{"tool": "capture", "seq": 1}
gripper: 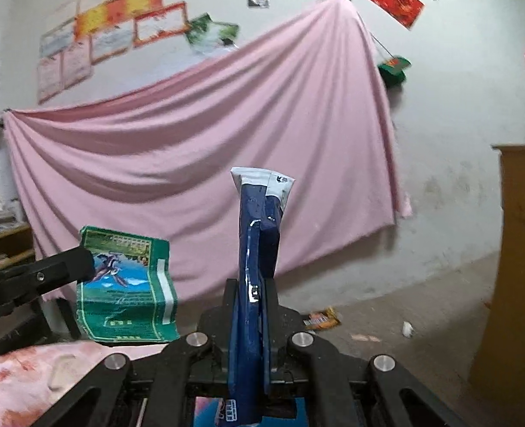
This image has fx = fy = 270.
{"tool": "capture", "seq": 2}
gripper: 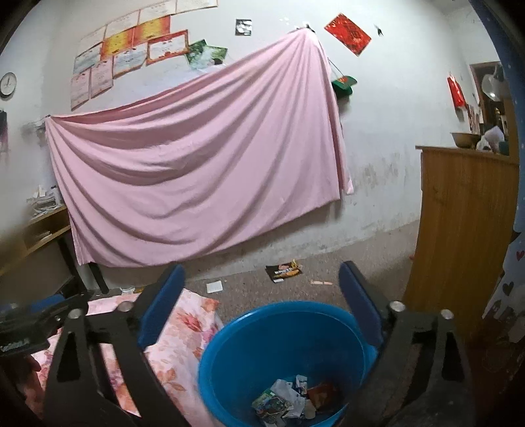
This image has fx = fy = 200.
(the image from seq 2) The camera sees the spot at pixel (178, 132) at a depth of 96cm.
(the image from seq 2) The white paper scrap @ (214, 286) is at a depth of 116cm.
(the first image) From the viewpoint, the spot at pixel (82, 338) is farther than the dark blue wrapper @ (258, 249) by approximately 104cm.
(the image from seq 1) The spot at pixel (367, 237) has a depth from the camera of 117cm.
